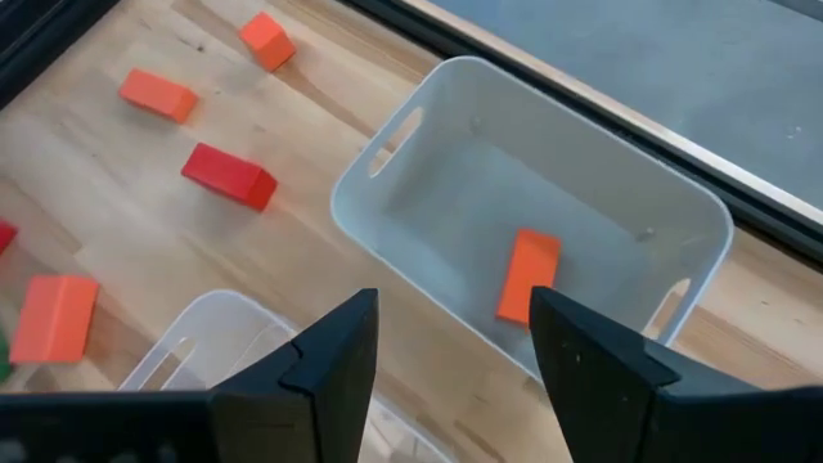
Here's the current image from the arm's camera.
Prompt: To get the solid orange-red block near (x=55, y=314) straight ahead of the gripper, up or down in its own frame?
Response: down

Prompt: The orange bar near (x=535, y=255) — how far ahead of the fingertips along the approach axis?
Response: 156 mm

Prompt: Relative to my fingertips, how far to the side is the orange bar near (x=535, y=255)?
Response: 66 mm right

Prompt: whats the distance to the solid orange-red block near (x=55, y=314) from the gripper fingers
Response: 327 mm

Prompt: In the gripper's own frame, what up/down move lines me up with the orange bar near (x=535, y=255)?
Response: 54 mm down

